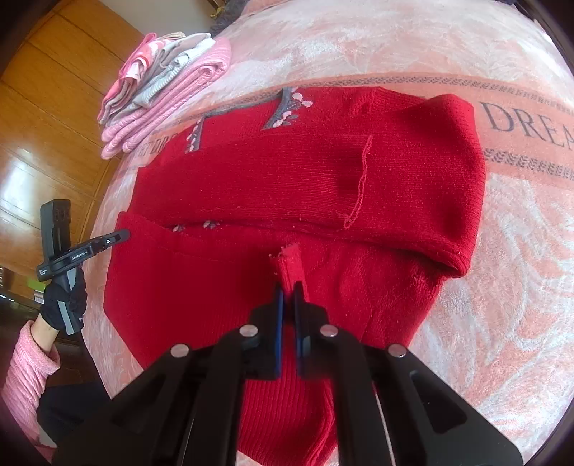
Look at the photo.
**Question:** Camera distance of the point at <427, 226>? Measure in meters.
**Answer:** The point at <427, 226> sits about 0.114 meters away.

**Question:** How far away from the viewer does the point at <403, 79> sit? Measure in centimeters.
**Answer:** Approximately 17.1 centimeters.

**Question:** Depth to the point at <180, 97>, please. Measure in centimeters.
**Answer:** Close to 41.2 centimeters.

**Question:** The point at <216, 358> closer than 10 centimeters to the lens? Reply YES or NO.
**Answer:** YES

